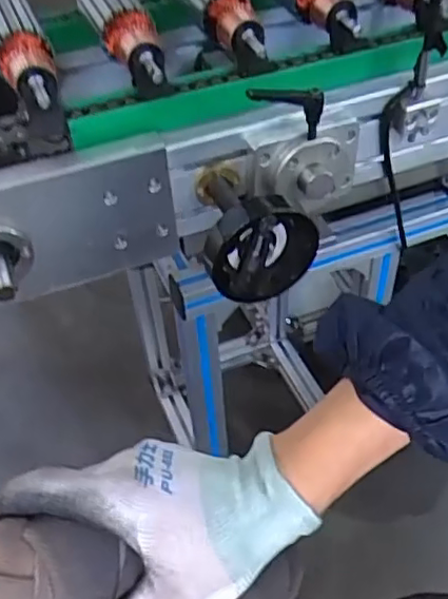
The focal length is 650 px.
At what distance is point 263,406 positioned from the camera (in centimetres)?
146.0

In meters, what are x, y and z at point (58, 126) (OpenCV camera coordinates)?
(-0.133, -0.140, 0.540)

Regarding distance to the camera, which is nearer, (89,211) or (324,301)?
(89,211)

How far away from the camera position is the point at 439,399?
315 millimetres

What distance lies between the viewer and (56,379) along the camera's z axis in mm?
1502

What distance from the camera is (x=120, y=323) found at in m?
1.55

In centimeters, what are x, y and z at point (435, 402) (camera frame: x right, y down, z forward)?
(10.5, 5.1, 31.6)

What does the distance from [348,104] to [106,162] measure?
238mm

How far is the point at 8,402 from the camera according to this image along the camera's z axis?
57.43 inches

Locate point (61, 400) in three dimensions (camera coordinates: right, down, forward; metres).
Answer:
(-0.366, 0.228, 1.474)

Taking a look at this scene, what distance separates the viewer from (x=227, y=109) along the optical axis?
59.8 centimetres

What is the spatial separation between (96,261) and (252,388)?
91.4 centimetres

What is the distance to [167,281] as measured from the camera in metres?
0.75

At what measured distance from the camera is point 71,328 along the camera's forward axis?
1.54m

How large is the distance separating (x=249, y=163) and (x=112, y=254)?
15.1 centimetres

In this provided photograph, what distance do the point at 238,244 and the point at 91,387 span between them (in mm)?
1042

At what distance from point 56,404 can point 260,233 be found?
3.512 feet

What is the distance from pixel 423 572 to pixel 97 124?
127.3cm

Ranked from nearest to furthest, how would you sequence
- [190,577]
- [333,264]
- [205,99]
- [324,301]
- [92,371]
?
[190,577], [205,99], [333,264], [324,301], [92,371]

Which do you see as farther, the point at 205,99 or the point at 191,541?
the point at 205,99

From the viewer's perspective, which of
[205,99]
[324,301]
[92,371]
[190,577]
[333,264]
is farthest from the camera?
[92,371]

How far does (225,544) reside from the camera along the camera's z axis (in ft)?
1.04

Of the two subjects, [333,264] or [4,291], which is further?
[333,264]
